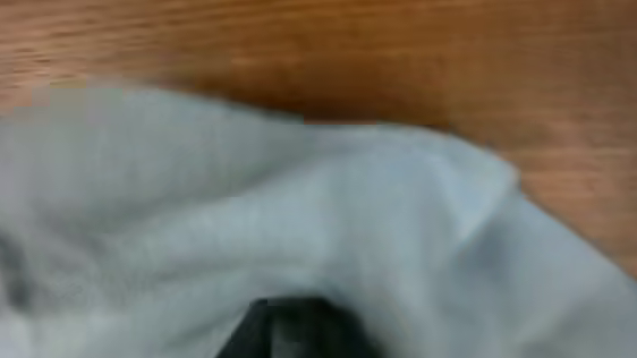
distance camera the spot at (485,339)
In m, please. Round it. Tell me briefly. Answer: Its depth is about 0.10 m.
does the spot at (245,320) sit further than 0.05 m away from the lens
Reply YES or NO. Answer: YES
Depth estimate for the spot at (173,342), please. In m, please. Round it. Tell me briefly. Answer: Somewhere near 0.10 m.
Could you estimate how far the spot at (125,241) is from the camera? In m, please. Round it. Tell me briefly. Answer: Estimated at 0.10 m.
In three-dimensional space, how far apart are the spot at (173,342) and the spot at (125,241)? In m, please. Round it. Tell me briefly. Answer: The distance is about 0.03 m.
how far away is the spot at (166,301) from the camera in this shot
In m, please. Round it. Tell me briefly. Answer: Around 0.10 m.
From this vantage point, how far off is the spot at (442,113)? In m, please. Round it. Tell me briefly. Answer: About 0.09 m.
